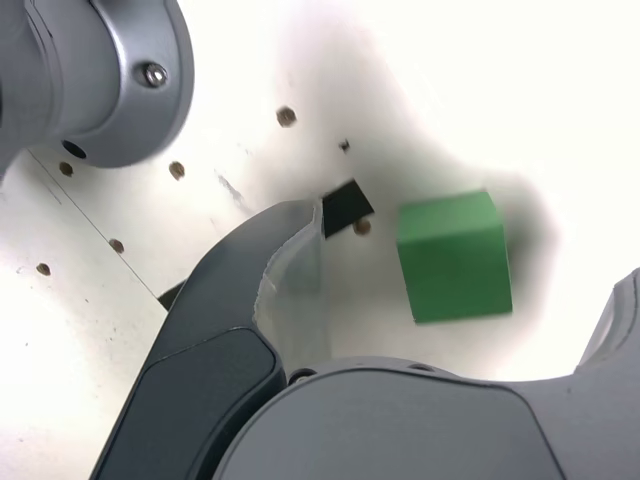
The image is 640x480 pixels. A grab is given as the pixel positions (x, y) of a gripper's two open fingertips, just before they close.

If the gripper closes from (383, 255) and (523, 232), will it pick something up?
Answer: Yes

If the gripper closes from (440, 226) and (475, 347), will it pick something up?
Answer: No

